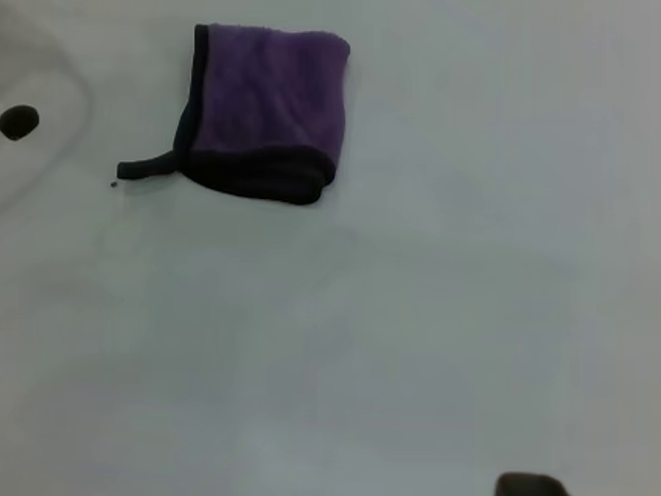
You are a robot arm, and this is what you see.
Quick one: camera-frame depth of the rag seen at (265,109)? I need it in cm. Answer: About 58 cm.
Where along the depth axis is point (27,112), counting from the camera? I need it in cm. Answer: About 61 cm.
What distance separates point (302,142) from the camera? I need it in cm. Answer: About 57 cm.
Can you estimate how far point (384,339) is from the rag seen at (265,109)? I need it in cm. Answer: About 16 cm.
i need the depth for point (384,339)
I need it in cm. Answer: About 52 cm.
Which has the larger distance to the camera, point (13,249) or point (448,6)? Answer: Point (448,6).
